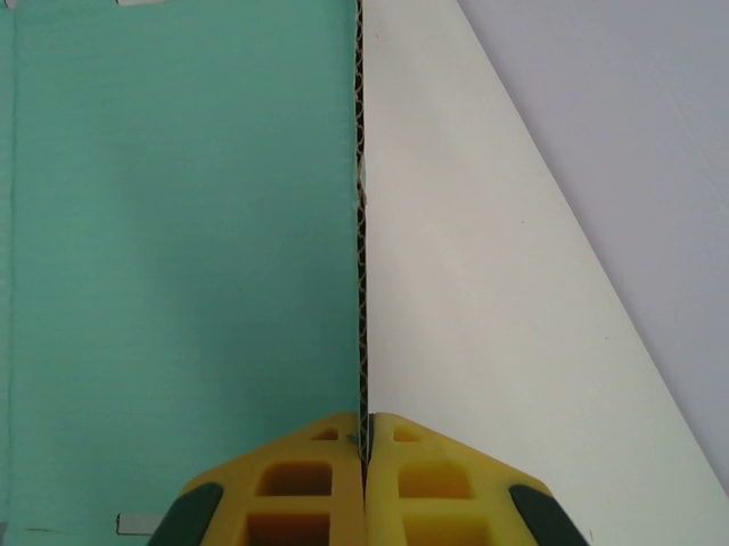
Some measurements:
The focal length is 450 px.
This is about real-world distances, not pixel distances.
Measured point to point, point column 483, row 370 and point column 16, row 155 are 10.3 in apart.
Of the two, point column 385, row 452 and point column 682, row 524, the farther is point column 682, row 524.
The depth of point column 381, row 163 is 11.8 in.
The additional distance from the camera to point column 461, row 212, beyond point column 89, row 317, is 7.6 in.
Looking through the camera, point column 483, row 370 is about 11.4 in away.
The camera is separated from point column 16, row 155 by 5.9 in.
